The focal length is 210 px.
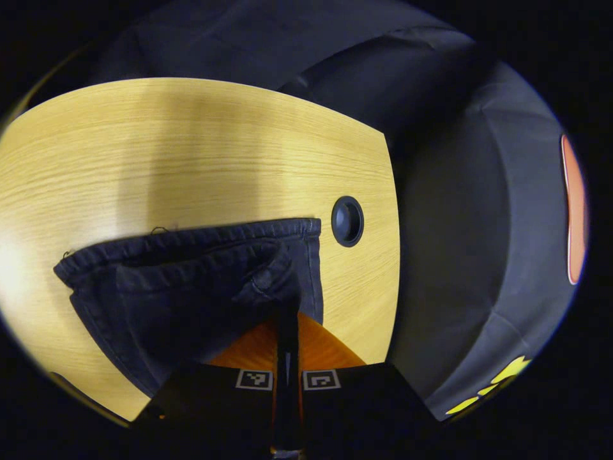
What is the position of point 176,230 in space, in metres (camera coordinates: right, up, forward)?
(-0.082, 0.000, 0.110)

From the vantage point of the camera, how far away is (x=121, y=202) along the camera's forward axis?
8.8 cm

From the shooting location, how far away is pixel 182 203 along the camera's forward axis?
0.383 feet

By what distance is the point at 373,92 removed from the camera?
267 mm

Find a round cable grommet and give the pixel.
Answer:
[347,221]

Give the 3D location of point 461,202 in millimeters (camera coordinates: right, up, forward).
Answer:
(188, 39, 194)

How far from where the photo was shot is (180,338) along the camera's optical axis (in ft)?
0.315

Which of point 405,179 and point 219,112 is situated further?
point 405,179

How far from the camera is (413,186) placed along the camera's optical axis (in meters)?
0.280

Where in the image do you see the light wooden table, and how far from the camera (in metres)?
(171, 141), 0.109 metres

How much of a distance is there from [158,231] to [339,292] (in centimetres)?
19.5

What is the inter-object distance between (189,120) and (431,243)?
324 millimetres

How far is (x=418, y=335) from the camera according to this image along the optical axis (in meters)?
0.269

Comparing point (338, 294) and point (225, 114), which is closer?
point (225, 114)

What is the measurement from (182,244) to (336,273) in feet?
0.530

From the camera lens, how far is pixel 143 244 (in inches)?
3.69

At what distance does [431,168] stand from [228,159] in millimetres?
257

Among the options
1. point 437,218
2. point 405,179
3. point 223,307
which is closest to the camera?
point 223,307

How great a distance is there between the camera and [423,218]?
0.888 ft
